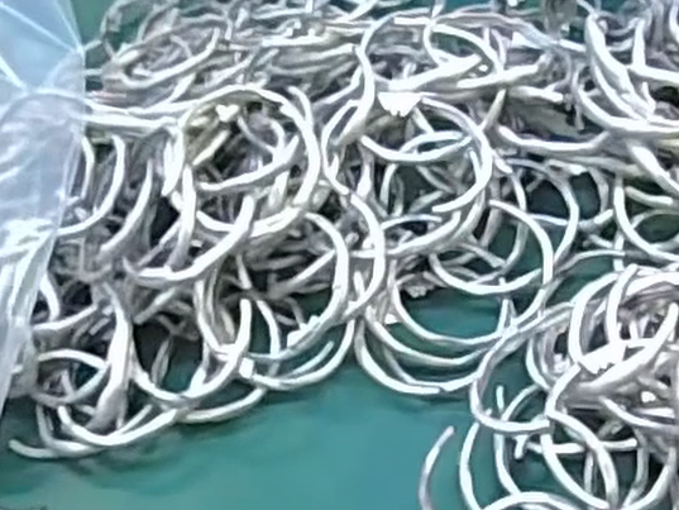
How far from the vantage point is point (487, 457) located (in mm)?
339

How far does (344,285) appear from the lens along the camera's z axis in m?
0.362

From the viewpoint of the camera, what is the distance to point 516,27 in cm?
41.0

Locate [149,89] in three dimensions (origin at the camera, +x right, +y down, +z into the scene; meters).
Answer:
(-0.079, -0.074, 0.429)

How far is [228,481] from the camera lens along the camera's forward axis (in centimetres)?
37.3

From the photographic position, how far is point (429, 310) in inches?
15.48

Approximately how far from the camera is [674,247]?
37.2 centimetres

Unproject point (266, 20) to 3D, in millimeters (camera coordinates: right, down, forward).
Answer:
(-35, -124, 503)

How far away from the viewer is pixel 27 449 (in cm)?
39.5

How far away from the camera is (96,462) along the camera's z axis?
38.7 centimetres

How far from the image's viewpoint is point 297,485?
36.4 cm
